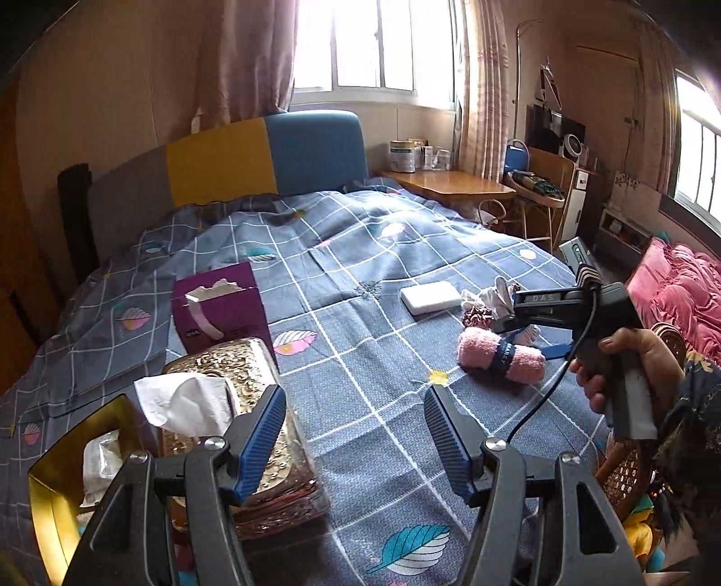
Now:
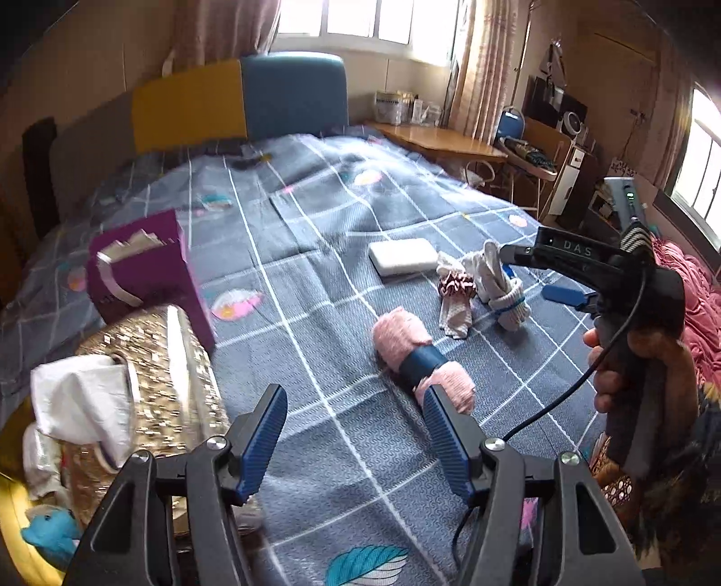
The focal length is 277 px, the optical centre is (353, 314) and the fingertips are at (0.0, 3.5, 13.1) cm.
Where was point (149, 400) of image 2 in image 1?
[250, 404]
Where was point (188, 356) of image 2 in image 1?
[274, 376]
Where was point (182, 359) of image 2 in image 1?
[270, 378]
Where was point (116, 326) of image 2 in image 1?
[206, 353]
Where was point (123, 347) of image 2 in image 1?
[216, 367]
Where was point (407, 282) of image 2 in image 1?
[435, 318]
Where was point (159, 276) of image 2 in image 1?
[240, 315]
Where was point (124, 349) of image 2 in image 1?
[218, 369]
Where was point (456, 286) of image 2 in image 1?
[478, 318]
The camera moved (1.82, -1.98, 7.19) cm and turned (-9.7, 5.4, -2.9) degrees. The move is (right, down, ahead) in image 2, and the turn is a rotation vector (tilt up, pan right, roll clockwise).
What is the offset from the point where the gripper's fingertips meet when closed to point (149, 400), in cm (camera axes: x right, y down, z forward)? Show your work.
In image 1: (250, 404)
Lens distortion: too large to triangulate
Depth ≈ 12.5 cm
Right of the camera ≈ -12.1 cm
Down from the camera ≈ 5.1 cm
From the fingertips = (right, down, depth) - fingertips = (-12.1, 5.1, 12.5) - (0.0, 3.5, 13.1) = (-12.1, 1.6, -0.6) cm
Between the fingers? no
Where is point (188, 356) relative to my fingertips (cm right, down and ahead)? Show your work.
In image 1: (274, 376)
Lens distortion: too large to triangulate
Depth ≈ 16.6 cm
Right of the camera ≈ -11.5 cm
Down from the camera ≈ 2.9 cm
From the fingertips = (right, down, depth) - fingertips = (-11.5, 2.9, 16.6) - (0.0, 3.5, 13.1) = (-11.5, -0.6, 3.5) cm
Between the fingers? no
